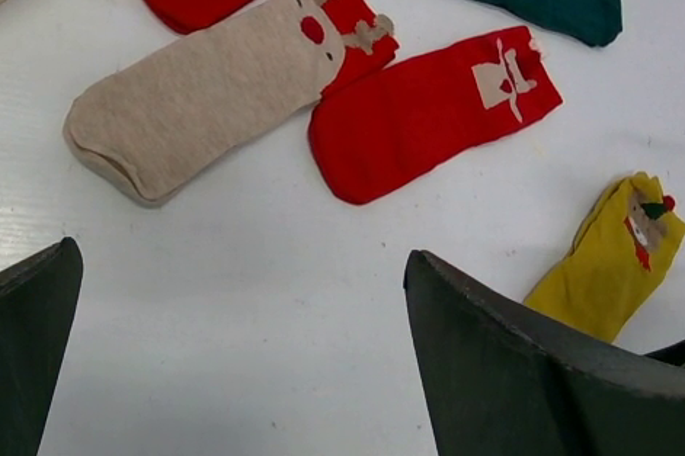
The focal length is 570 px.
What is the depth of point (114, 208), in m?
0.336
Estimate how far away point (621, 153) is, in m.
0.528
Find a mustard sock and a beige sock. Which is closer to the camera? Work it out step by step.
Mustard sock: at (627, 240), depth ≈ 48.5 cm
Beige sock: at (156, 122), depth ≈ 34.3 cm
Comparison: 34.3 < 48.5
Answer: beige sock
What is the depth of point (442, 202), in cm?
43.3
